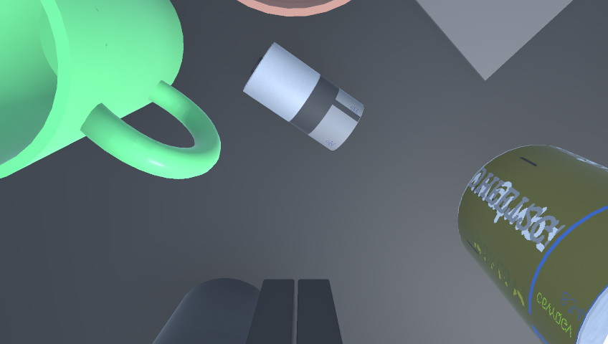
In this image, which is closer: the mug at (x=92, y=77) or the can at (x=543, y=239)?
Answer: mug
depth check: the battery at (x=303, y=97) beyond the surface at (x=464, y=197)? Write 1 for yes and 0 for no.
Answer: 0
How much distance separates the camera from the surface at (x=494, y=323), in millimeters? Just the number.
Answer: 258
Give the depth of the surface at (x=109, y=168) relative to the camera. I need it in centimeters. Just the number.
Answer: 22.2
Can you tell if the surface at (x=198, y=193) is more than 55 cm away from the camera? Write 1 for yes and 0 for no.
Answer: 0
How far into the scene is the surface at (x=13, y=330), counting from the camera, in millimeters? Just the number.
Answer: 249
